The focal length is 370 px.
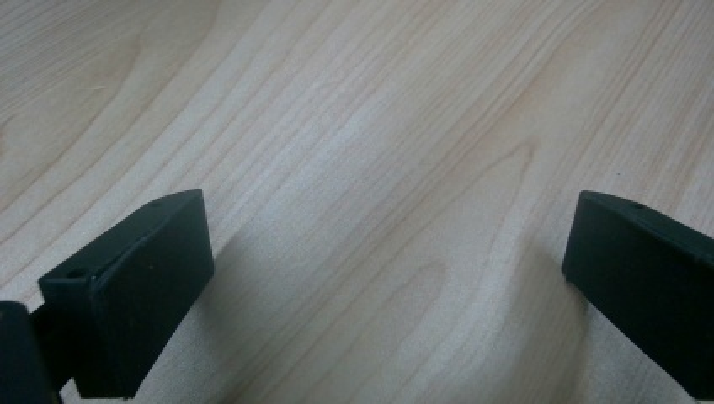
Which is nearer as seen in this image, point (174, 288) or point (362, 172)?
point (174, 288)

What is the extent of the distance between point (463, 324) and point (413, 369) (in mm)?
18

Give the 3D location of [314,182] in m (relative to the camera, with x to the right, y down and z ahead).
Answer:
(-0.014, -0.006, 0.116)

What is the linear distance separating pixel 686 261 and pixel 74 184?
0.512 feet

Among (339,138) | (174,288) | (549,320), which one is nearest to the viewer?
(174,288)

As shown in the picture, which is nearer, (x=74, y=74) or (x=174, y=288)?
(x=174, y=288)

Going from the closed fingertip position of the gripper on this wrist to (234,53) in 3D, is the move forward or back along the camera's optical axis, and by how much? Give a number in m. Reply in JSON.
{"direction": "forward", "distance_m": 0.026}

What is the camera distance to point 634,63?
0.14 metres

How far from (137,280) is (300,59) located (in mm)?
101

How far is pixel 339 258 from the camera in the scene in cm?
10.6

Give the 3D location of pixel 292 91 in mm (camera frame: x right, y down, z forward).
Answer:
(-23, -40, 130)

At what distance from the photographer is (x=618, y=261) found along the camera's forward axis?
0.245 ft

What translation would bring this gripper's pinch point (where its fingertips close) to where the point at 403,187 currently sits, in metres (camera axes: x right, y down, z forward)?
(0.005, -0.007, 0.004)

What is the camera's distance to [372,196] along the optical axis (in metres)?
0.11

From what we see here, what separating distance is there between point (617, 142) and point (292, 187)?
0.11 meters

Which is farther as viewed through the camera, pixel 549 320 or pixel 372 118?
pixel 372 118

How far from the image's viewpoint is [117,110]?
0.13 metres

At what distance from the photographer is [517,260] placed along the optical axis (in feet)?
0.35

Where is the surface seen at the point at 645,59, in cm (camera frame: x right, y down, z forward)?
(11.0, -5.4, 13.8)

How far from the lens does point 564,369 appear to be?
0.09 metres

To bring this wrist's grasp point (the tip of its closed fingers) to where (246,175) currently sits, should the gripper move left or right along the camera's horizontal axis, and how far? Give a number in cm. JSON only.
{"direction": "left", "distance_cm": 4.5}

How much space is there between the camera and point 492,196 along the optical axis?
114 mm

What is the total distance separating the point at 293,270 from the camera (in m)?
0.10

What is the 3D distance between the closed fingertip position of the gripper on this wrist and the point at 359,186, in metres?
0.01

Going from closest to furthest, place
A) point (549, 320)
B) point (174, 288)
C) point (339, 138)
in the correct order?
point (174, 288) → point (549, 320) → point (339, 138)

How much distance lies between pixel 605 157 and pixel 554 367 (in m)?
0.07

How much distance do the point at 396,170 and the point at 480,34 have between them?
71mm
